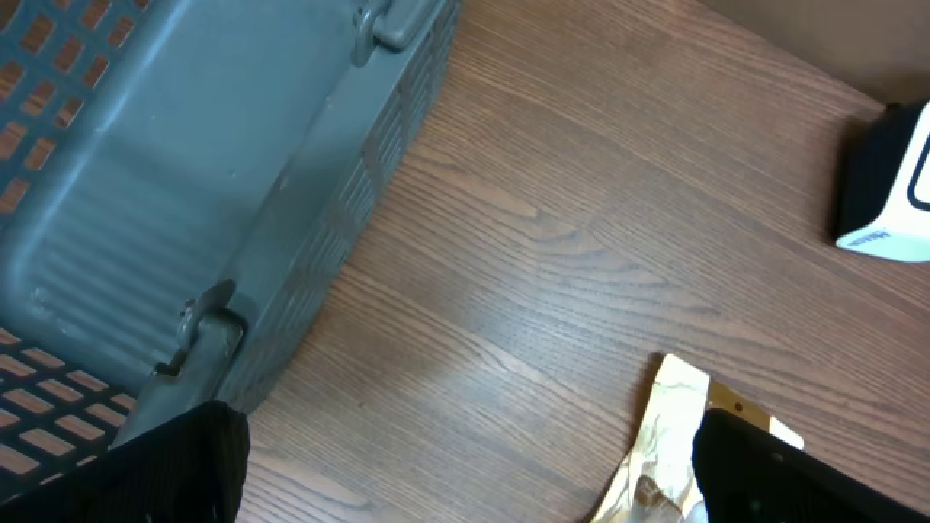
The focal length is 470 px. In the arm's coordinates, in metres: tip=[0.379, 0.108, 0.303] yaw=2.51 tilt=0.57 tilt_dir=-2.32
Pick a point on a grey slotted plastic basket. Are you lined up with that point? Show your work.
Grey slotted plastic basket: at (205, 138)
Spot straight below the gripper: (436, 341)
Gap right in the image ≈ -0.199 m
Gap up in the image ≈ 0.168 m
Image right, in the arm's axes = (cos(yaw), sin(yaw)) = (cos(2.51), sin(2.51)) = (-0.807, 0.590)
Image up, in the arm's axes = (-sin(yaw), cos(yaw)) = (-0.590, -0.807)
Move = gap right · image right + gap up · image up = -0.199 · (-0.807, 0.590) + 0.168 · (-0.590, -0.807) = (0.061, -0.253) m
New position = tip + move = (0.379, 0.108) + (0.061, -0.253) = (0.440, -0.145) m
Length of the move = √(0.061² + (-0.253)²) = 0.260 m
Lined up (within 0.02 m)? 0.260 ≥ 0.02, so no
